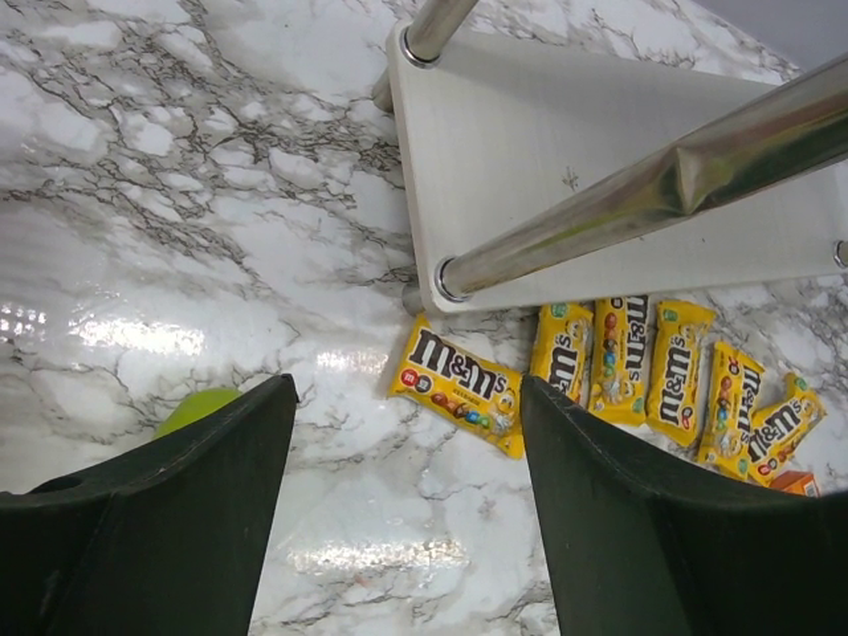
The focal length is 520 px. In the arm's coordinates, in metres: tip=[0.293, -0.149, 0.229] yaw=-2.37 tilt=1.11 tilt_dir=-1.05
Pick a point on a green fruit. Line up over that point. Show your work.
Green fruit: pixel (202, 403)
Spot straight below the gripper: (274, 404)
Offset right in the picture ≈ -0.046 m
Offset up in the picture ≈ -0.001 m
Picture right, in the arm's axes = (cos(yaw), sin(yaw)) = (cos(-2.37), sin(-2.37)) = (-0.717, -0.697)
Picture up, in the arm's axes = (-sin(yaw), cos(yaw)) = (0.697, -0.717)
Move = offset right × picture right + offset up × picture up = -0.046 × (-0.717, -0.697) + (-0.001) × (0.697, -0.717) = (0.032, 0.033) m
Goal = tip + move = (0.293, -0.149) + (0.032, 0.033) = (0.325, -0.116) m
Distance to move = √(0.032² + 0.033²) = 0.046 m
Already lined up (within 0.02 m)? 0.046 ≥ 0.02, so no
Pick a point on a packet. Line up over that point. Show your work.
Packet: pixel (558, 363)
Spot straight below the gripper: (274, 404)
Offset right in the picture ≈ 0.210 m
Offset up in the picture ≈ 0.032 m
Picture right, in the arm's axes = (cos(yaw), sin(yaw)) = (cos(-2.37), sin(-2.37)) = (-0.717, -0.697)
Picture up, in the arm's axes = (-sin(yaw), cos(yaw)) = (0.697, -0.717)
Move = offset right × picture right + offset up × picture up = 0.210 × (-0.717, -0.697) + 0.032 × (0.697, -0.717) = (-0.128, -0.169) m
Goal = tip + move = (0.293, -0.149) + (-0.128, -0.169) = (0.165, -0.318) m
Distance to move = √((-0.128)² + (-0.169)²) = 0.212 m
Already lined up (within 0.02 m)? 0.212 ≥ 0.02, so no
